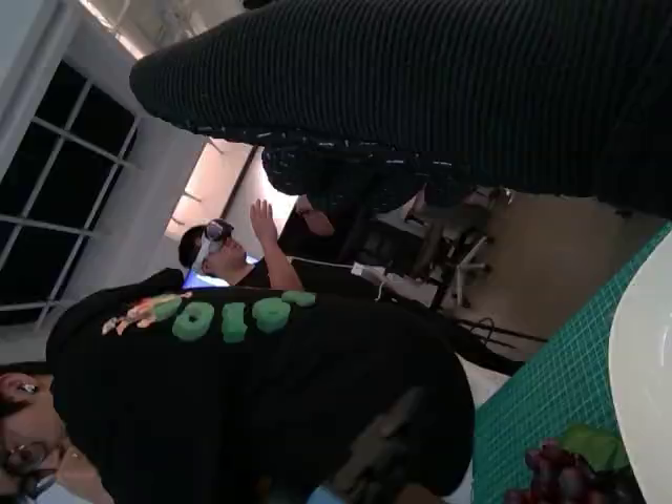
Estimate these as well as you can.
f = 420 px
I wonder if the spot at (x=457, y=105) is further away from the camera than the spot at (x=107, y=310).
Answer: nope
Between the spot at (x=107, y=310) and the spot at (x=552, y=145), what's the distance? Tell me briefly.
Answer: ~64.7 centimeters
The spot at (x=342, y=111): less than 4 centimeters from camera?
Answer: nope
Tell me how far it is between the spot at (x=342, y=111) and the spot at (x=443, y=60). Tell me briefly.
Answer: About 1.8 centimeters apart.
i need the depth for the spot at (x=552, y=145)
Tell me briefly.
Answer: 6.0 centimeters or so.
Work out how much farther the spot at (x=238, y=345) lies from the camera than the spot at (x=443, y=60) does. Tell me briefly.
Answer: Close to 44.8 centimeters.
